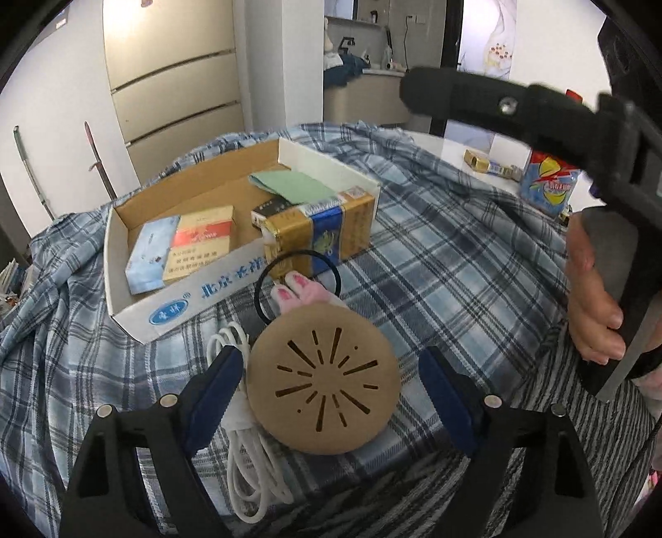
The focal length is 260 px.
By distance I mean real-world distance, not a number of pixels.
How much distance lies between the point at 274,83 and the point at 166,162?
2.255ft

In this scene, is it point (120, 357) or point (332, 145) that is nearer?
point (120, 357)

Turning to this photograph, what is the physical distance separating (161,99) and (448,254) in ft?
3.53

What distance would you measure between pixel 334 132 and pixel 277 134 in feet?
0.30

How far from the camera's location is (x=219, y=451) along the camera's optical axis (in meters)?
0.11

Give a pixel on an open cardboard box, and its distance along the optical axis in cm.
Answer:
(137, 314), 12.7 cm

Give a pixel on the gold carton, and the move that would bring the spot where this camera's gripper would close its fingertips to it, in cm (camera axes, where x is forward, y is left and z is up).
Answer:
(319, 231), offset (3.6, 0.8, 6.6)

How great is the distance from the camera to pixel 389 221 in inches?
9.76

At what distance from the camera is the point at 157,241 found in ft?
0.61

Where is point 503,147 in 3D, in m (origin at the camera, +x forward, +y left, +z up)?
(0.448, -0.417, 0.319)

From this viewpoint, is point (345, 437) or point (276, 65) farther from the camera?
point (276, 65)

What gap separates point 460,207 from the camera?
273 millimetres

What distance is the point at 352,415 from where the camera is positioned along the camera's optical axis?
0.356 ft

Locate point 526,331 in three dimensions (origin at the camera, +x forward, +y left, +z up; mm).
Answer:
(161, -162, -43)

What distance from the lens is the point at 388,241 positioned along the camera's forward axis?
227 mm

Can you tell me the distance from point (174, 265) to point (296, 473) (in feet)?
0.54

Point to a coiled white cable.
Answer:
(248, 451)

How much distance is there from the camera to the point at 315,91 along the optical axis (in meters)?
1.08

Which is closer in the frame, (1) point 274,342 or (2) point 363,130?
(1) point 274,342

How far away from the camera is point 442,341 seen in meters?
0.16
